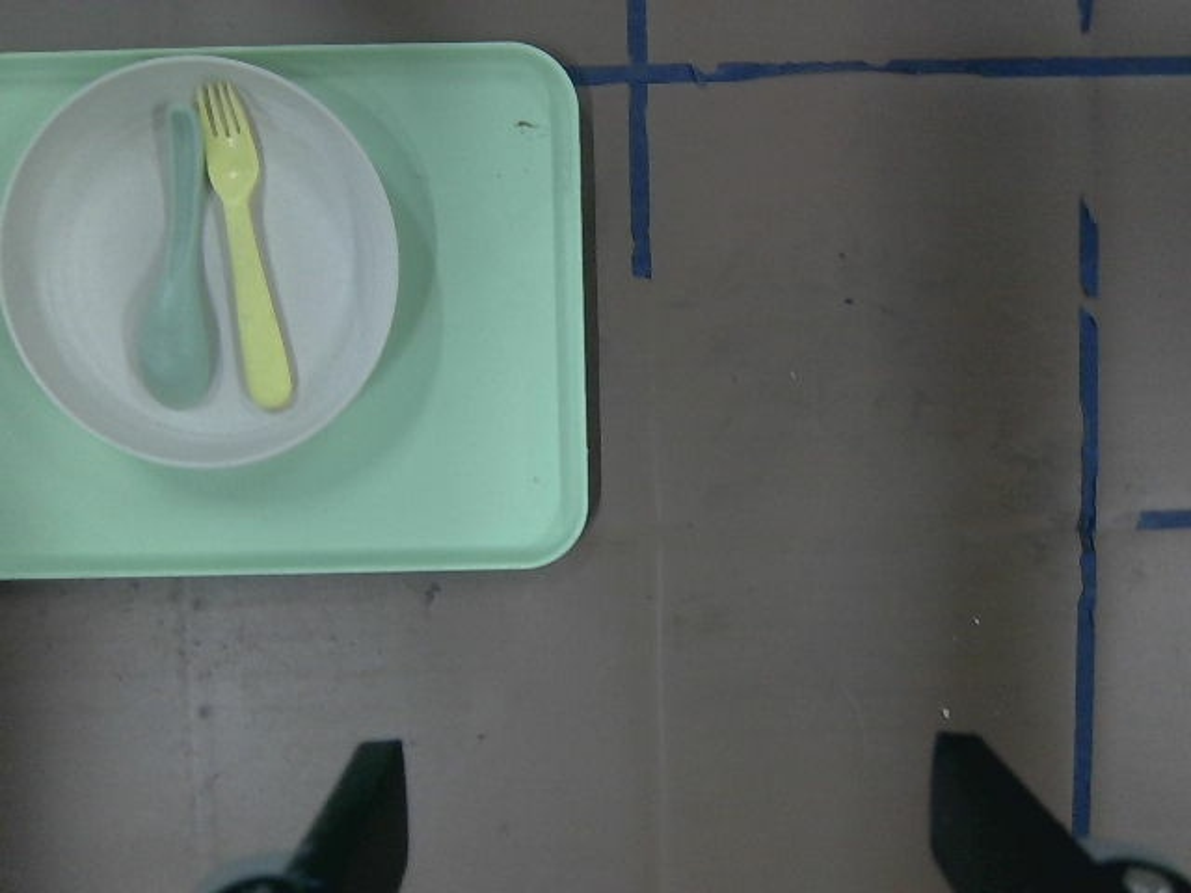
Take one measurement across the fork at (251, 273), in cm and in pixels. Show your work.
Actual size: about 16.5 cm
Endpoints: (220, 82), (273, 409)
Size in pixels = sqrt((273 - 220)^2 + (409 - 82)^2) = 331 px
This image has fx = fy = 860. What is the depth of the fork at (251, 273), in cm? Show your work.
Distance from the camera = focal length * actual size / size in pixels = 860 * 16.5 / 331 = 42.9 cm
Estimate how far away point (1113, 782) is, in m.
0.469
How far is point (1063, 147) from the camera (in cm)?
44.9
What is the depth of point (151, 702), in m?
0.459
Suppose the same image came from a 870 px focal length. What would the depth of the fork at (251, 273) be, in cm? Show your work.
Distance from the camera = focal length * actual size / size in pixels = 870 * 16.5 / 331 = 43.4 cm
